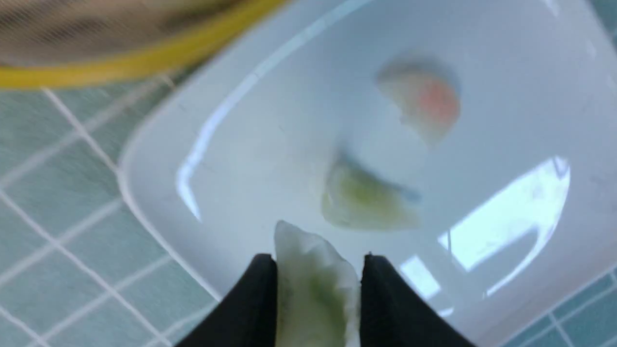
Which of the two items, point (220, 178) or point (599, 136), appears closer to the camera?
point (220, 178)

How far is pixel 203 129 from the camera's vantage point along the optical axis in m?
0.211

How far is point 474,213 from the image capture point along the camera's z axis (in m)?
0.254

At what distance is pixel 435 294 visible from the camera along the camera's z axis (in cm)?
26.2

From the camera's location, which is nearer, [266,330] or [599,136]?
[266,330]

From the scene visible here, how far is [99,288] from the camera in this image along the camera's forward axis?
0.231 m

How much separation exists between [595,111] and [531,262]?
0.095 meters

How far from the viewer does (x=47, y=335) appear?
0.232 meters

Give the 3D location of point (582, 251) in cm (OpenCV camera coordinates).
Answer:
(16.7, 4.8, 26.8)

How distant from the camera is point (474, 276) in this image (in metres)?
0.264

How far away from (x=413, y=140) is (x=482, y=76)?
1.96 inches

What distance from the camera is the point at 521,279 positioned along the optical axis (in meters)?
0.270

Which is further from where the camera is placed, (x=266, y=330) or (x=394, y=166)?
(x=394, y=166)

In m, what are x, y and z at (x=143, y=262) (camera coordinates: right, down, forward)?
(-0.087, 0.047, 0.232)

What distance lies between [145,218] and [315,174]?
0.297 feet

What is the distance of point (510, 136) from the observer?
0.809 feet

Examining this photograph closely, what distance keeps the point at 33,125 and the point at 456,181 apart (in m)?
0.219
